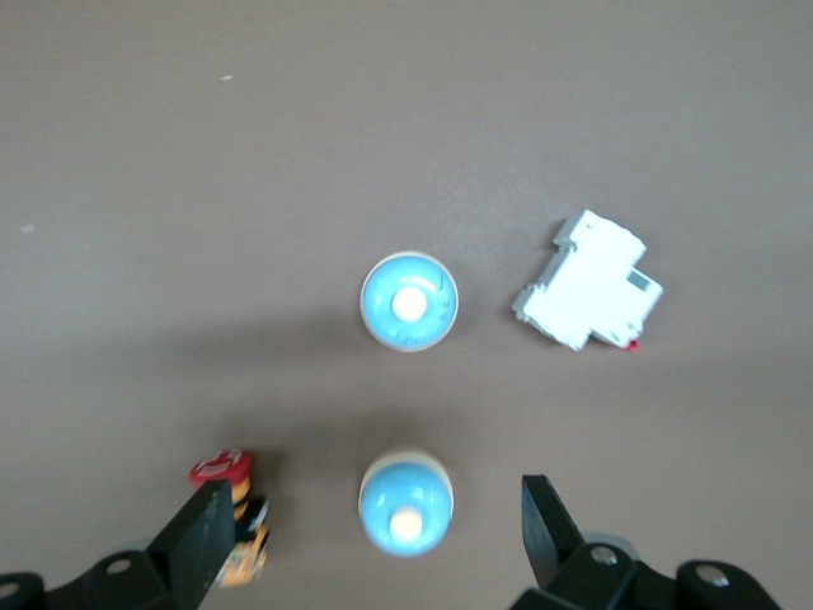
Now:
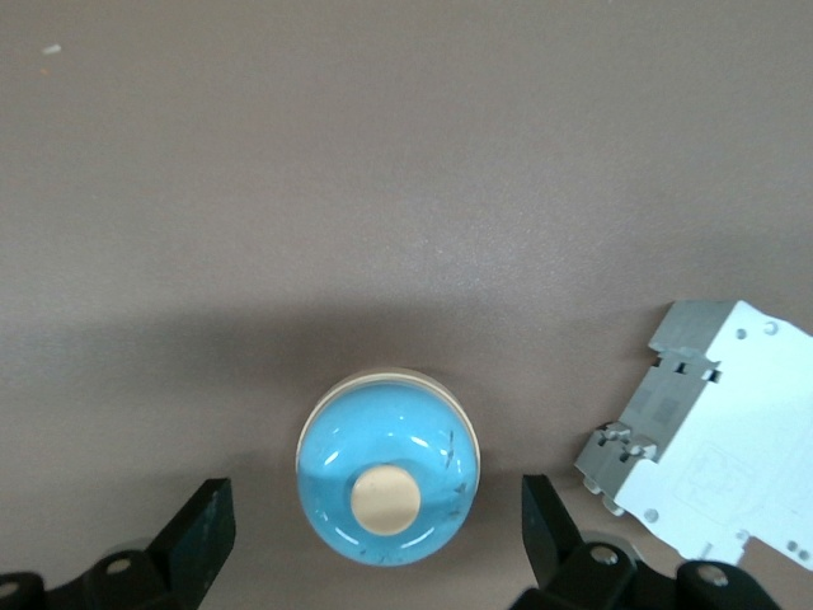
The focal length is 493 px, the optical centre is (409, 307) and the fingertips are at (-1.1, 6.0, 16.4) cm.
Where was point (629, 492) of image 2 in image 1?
[530, 305]
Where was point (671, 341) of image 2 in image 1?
[561, 236]
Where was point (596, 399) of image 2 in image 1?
[524, 271]
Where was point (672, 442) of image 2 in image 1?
[552, 281]
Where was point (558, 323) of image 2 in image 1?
[503, 229]
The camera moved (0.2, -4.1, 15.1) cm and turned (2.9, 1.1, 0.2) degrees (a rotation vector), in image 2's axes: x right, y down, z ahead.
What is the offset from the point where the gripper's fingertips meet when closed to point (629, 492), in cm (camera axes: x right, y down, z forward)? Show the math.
In image 1: (530, 305)
Lens distortion: small
Corrected for the turn = (530, 305) rotated by (-2.9, -1.1, -0.2) degrees = (520, 330)
Shift in y = 330 - 492 = -162 px
Pixels from centre = 330 - 307 = 23 px
Depth = (focal length · move down - pixels from centre · move ahead) / shift = (493 · (-4.1) - 23 · 15.1) / (-162) = (-2021.3 - 347.3) / (-162) = -2368.6 / (-162) = 14.6 cm
Right of the camera = (x - centre x) · depth / focal length = (629 - 409) · 14.6 / 493 = 6.5 cm
Down from the camera = (y - centre y) · depth / focal length = (492 - 307) · 14.6 / 493 = 5.5 cm
From the fingertips = (right, down, depth) - fingertips = (6.5, 5.5, 14.6) - (-1.1, 6.0, 16.4) = (7.6, -0.5, -1.8) cm
Is that point where the fingertips would close? no
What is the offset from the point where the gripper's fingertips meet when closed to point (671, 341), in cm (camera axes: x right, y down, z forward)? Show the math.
In image 1: (561, 236)
Lens distortion: small
Corrected for the turn = (561, 236) rotated by (-2.9, -1.1, -0.2) degrees = (550, 261)
Shift in x = 550 - 671 = -121 px
Pixels from centre = 550 - 409 = 141 px
Depth = (focal length · move right - pixels from centre · move ahead) / shift = (493 · 0.2 - 141 · 15.1) / (-121) = (98.6 - 2129.1) / (-121) = -2030.5 / (-121) = 16.8 cm
Right of the camera = (x - centre x) · depth / focal length = (671 - 409) · 16.8 / 493 = 8.9 cm
Down from the camera = (y - centre y) · depth / focal length = (341 - 307) · 16.8 / 493 = 1.2 cm
From the fingertips = (right, down, depth) - fingertips = (8.9, 1.2, 16.8) - (-1.1, 6.0, 16.4) = (10.0, -4.8, 0.4) cm
Is that point where the fingertips would close? no
